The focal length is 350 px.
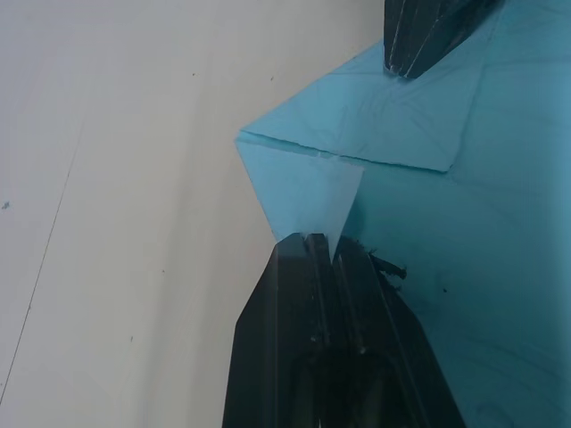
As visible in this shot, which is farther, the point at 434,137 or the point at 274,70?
the point at 274,70

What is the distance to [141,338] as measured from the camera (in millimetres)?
140

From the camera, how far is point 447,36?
9.5 cm

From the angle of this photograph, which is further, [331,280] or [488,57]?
[488,57]

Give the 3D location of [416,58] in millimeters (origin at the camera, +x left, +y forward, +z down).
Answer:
(-36, 97, -43)

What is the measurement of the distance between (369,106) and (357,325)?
0.233 ft

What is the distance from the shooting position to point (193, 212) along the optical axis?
14.4 cm

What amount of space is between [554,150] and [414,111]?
1.39 inches

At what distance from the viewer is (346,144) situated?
10.7cm

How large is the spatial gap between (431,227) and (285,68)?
8.4 centimetres

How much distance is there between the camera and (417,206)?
0.306 feet

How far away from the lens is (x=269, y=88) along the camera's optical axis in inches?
5.39

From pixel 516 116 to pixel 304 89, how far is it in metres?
0.068

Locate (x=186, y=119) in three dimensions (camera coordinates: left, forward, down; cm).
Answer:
(4.6, 16.1, -4.3)

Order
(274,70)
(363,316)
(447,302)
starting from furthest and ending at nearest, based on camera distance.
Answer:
(274,70), (447,302), (363,316)

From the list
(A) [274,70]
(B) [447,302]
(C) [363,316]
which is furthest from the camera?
(A) [274,70]

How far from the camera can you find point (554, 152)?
83 millimetres

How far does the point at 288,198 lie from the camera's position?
4.33 inches

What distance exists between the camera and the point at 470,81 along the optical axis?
0.095 meters

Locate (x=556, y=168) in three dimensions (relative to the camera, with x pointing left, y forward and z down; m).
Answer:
(-0.064, 0.082, -0.011)

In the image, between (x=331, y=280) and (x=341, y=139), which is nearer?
(x=331, y=280)

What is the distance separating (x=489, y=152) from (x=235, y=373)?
3.13 inches

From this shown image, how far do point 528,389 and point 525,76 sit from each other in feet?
0.244
